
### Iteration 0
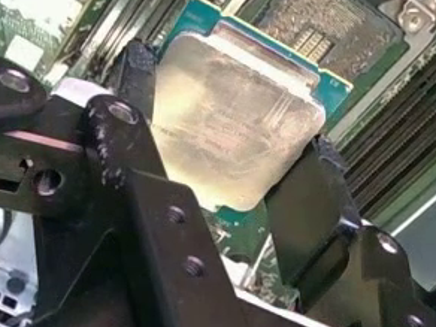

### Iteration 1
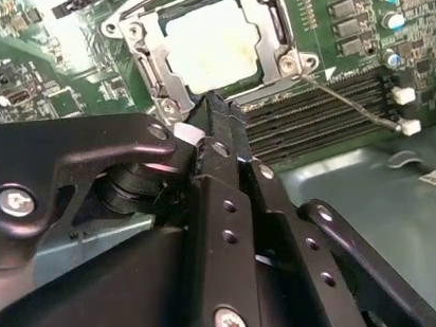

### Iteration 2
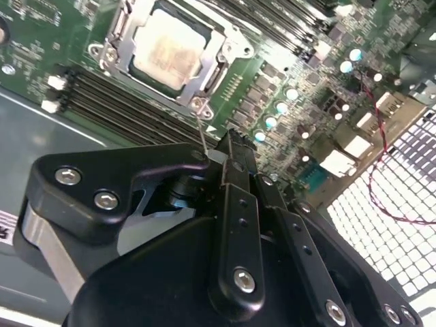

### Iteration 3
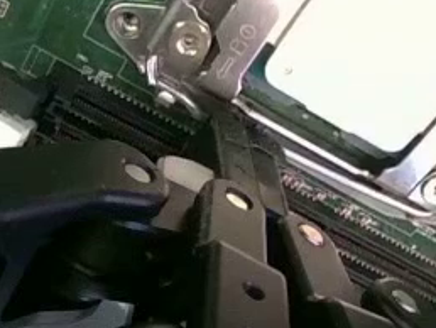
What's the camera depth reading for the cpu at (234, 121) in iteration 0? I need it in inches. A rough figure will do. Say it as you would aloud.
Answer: Six inches.
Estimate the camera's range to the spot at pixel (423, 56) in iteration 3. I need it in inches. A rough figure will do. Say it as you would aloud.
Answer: Six inches.
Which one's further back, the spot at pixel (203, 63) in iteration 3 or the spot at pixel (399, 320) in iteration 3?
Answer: The spot at pixel (203, 63) in iteration 3.
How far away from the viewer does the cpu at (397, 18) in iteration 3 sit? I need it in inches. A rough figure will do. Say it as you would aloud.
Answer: Five inches.
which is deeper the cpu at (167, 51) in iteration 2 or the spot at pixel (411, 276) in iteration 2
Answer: The cpu at (167, 51) in iteration 2.
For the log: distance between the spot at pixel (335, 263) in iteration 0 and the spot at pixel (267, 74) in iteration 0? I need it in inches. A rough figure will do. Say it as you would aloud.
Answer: Two inches.
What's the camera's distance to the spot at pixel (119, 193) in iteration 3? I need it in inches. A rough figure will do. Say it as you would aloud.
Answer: Four inches.
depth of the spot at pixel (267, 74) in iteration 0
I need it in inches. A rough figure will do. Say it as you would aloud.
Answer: Five inches.
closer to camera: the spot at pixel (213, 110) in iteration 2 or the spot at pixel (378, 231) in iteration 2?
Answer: The spot at pixel (378, 231) in iteration 2.
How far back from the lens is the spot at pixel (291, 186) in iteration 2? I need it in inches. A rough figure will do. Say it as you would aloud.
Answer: Ten inches.
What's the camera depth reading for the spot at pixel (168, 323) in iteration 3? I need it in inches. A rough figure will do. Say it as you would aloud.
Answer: Three inches.
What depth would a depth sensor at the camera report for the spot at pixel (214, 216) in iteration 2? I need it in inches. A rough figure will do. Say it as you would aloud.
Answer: Four inches.
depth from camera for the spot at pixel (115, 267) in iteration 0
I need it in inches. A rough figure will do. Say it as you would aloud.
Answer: Three inches.
